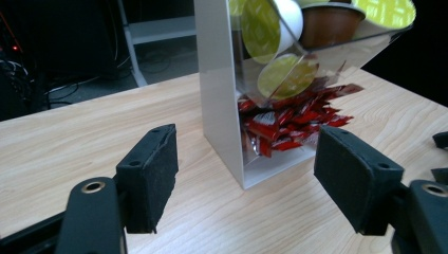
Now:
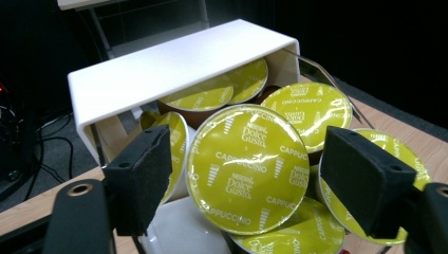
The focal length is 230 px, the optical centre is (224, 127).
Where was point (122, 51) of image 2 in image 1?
[137, 29]
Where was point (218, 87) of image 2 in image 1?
out of view
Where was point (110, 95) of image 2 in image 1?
out of view
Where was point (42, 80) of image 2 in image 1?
[58, 45]
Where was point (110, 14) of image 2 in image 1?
out of view
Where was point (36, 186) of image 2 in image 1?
hidden
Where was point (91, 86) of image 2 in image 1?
out of view
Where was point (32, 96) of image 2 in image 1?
[44, 60]
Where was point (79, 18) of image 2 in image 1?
out of view
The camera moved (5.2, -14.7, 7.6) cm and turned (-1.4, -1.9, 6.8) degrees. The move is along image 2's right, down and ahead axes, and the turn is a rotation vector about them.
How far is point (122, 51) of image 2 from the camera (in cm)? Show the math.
Same point in image 1: (137, 29)
Lens distortion: small
Without the rotation = (137, 29) rotated by (1.4, 1.9, -6.8) degrees = (134, 34)
Shift in y = 34 - 51 = -17 px
Pixels from centre = 34 - 127 = -93 px
Depth = (focal length × move down - pixels from centre × move ahead) / shift = (230 × (-14.7) - (-93) × 7.6) / (-17) = (-3381 - (-706.8)) / (-17) = -2674.2 / (-17) = 157.3 cm
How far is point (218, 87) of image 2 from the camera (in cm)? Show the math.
Same point in image 1: out of view, so can't triangulate
Estimated depth ≈ 14.3 cm
